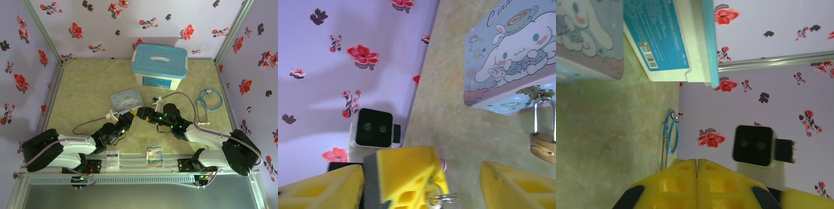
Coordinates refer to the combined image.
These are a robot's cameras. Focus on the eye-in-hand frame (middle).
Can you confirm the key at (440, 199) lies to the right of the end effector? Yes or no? Yes
